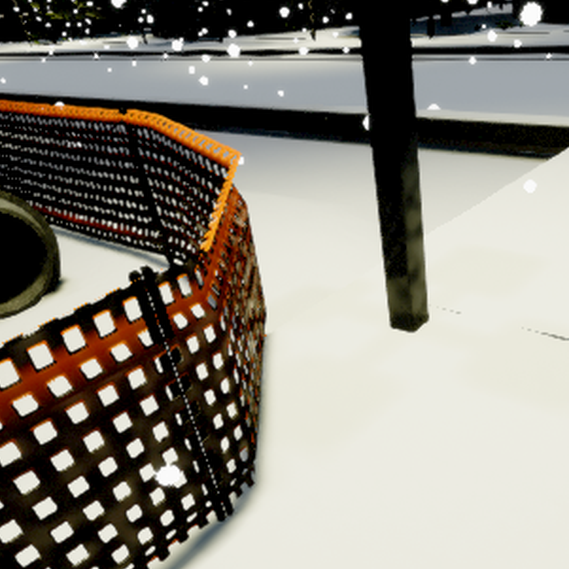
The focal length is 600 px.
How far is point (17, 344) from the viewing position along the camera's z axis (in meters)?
1.88

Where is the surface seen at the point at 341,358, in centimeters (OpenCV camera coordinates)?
(34, 43, 348)

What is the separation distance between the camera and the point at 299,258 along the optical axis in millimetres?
5375

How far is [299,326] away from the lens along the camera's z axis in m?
3.92

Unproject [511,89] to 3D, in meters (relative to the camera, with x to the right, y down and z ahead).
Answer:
(4.41, -3.69, 11.80)

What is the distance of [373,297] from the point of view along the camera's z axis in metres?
4.11

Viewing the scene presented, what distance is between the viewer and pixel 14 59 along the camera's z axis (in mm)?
32790

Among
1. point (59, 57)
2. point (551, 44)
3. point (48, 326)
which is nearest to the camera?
point (48, 326)

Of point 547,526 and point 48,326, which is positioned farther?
point 547,526

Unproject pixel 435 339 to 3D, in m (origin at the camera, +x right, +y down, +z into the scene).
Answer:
(0.90, 0.32, 3.48)

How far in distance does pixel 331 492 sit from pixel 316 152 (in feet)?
27.2

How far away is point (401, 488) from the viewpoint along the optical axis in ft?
7.95

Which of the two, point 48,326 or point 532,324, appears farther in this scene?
point 532,324

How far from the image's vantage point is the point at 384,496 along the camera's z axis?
2403 mm

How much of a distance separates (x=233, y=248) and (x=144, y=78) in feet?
61.4

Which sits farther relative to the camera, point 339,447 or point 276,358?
point 276,358

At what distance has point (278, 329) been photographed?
394 cm

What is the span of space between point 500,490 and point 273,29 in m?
29.6

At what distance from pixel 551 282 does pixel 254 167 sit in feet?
21.3

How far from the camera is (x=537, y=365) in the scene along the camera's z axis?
3047 millimetres

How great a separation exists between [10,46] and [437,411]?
4406cm

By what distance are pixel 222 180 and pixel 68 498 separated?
7.22 feet

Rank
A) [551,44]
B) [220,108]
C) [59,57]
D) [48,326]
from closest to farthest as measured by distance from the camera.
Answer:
[48,326], [220,108], [551,44], [59,57]
